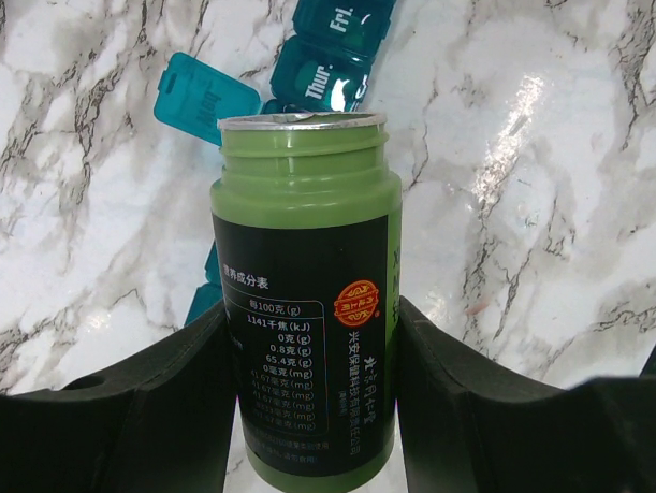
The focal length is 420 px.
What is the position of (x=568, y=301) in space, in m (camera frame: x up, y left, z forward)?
(-0.028, -0.121, 0.207)

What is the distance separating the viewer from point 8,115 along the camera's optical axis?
8.22 inches

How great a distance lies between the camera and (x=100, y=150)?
20.9 cm

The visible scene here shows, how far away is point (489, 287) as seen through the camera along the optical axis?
0.207m

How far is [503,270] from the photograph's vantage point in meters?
0.207

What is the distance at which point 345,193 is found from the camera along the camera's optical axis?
9.1 centimetres

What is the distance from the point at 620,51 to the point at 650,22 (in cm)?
1.9

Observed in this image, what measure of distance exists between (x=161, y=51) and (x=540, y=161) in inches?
7.61

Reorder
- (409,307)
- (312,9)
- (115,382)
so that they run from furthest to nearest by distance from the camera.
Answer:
1. (312,9)
2. (409,307)
3. (115,382)

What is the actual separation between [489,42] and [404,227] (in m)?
0.099

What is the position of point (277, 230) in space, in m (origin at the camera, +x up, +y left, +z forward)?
(0.003, 0.011, 0.091)

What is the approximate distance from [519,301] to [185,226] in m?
0.170

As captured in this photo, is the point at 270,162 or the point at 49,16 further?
the point at 49,16

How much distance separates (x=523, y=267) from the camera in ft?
0.678

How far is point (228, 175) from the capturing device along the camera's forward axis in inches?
3.84

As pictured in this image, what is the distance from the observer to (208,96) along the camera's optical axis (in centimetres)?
17.3

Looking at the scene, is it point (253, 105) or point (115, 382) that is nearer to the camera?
point (115, 382)

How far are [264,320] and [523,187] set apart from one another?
0.525ft

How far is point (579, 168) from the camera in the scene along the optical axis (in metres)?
0.204

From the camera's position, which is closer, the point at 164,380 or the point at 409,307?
the point at 164,380

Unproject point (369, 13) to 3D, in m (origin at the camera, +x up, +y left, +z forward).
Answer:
(0.100, -0.018, 0.180)

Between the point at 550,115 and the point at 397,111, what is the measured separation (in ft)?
0.246

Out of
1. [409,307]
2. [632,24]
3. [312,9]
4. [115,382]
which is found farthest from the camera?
[632,24]
